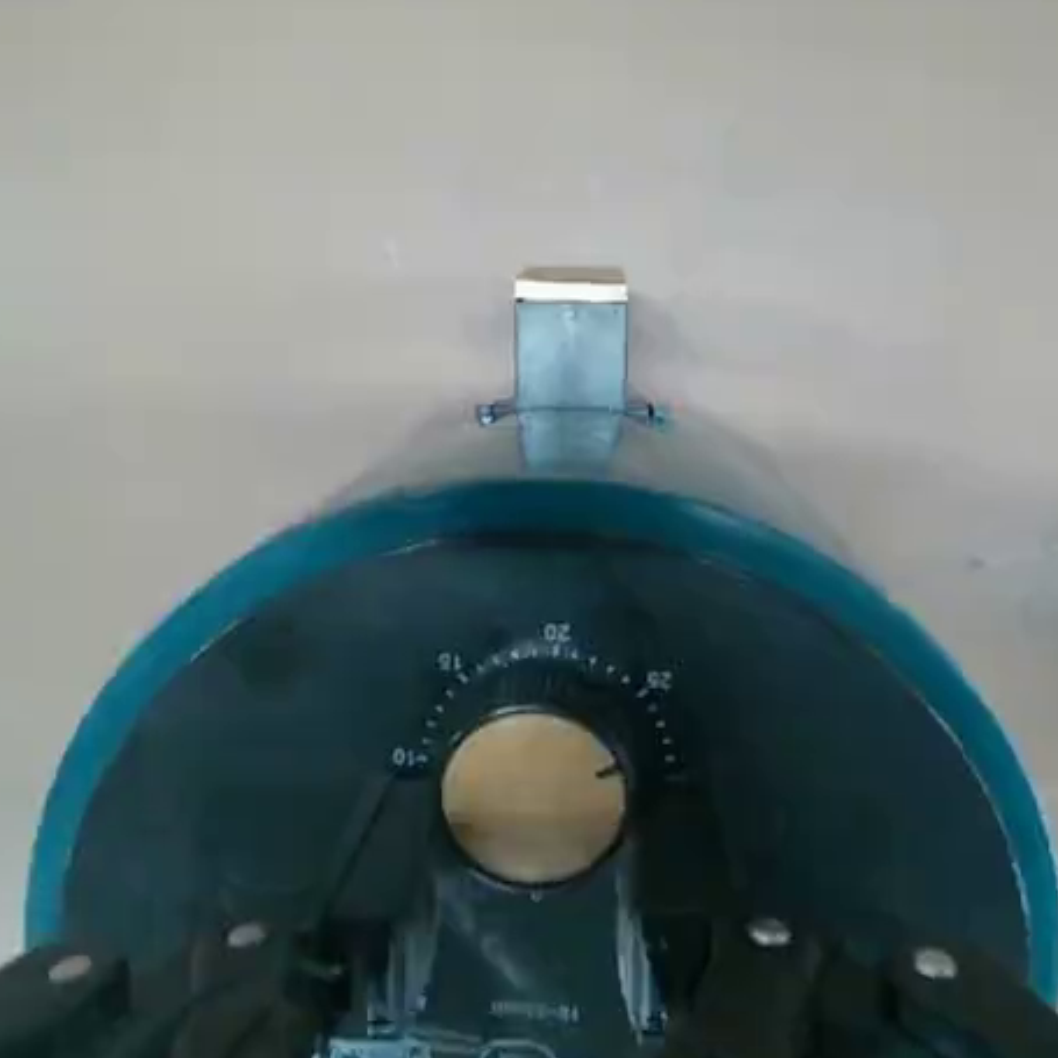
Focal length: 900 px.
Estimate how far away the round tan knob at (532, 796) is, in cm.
15.2
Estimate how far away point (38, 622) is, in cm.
44.3
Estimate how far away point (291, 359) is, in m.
0.416
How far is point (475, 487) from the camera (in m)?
0.161
